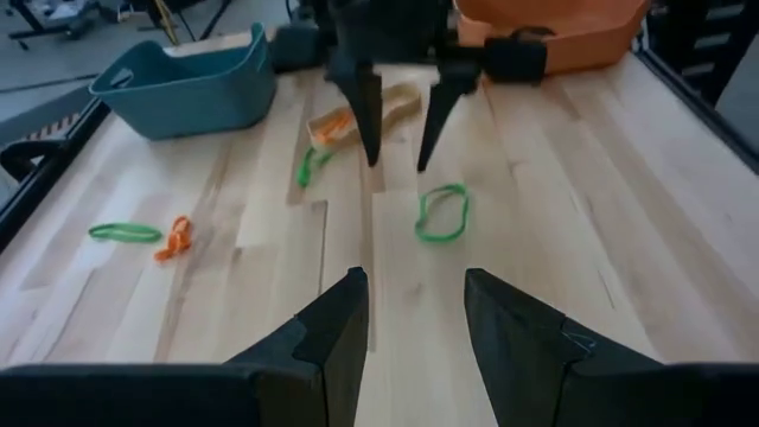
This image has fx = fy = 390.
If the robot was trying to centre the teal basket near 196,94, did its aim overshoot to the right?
yes

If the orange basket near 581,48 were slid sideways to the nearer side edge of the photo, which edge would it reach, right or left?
right

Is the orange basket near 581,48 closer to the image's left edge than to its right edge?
no

